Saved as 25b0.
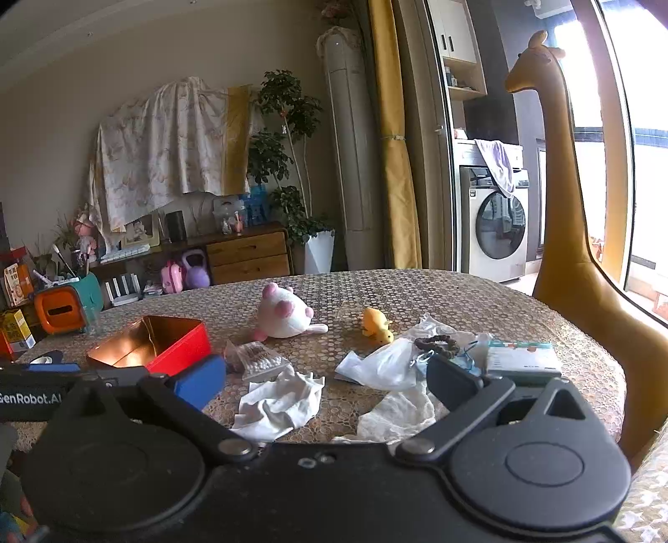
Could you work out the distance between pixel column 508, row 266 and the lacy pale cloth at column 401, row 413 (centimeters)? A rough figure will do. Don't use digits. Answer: Two hundred three centimetres
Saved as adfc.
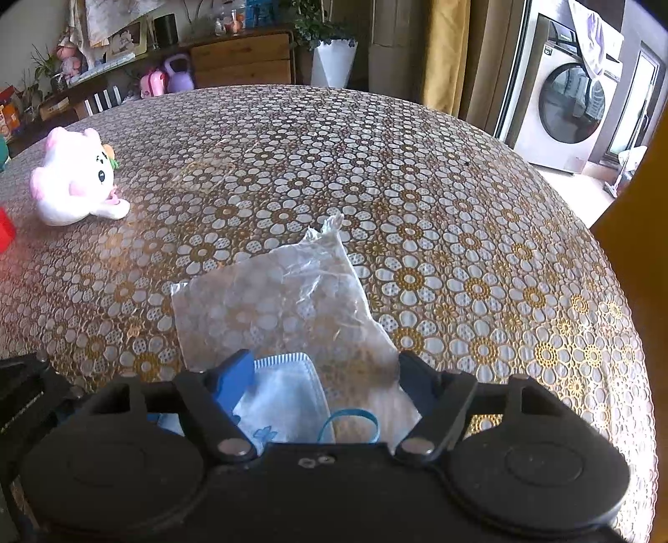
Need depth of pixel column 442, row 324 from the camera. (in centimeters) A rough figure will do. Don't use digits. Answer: Seventeen centimetres
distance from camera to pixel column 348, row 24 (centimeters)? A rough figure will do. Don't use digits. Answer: One hundred sixteen centimetres
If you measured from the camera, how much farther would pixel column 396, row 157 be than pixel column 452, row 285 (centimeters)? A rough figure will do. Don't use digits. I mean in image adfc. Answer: Nine centimetres
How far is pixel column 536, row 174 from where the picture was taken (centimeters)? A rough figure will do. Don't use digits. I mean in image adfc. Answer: Twenty-nine centimetres
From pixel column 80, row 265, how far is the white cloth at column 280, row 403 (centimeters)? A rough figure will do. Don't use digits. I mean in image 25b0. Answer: Two hundred twenty-one centimetres
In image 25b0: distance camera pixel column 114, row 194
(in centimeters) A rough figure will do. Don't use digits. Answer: One hundred seventy-one centimetres
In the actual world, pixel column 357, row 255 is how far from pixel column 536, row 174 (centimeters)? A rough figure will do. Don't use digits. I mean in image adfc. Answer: Twenty-seven centimetres
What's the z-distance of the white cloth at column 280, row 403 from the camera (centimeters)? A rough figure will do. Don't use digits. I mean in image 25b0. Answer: Thirty-seven centimetres
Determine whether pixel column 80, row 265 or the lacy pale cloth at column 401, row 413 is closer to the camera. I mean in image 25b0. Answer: The lacy pale cloth at column 401, row 413
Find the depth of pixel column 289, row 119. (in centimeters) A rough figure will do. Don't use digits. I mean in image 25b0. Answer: One hundred seventy-eight centimetres
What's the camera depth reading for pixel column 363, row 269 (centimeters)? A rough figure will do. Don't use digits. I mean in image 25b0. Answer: Two hundred four centimetres
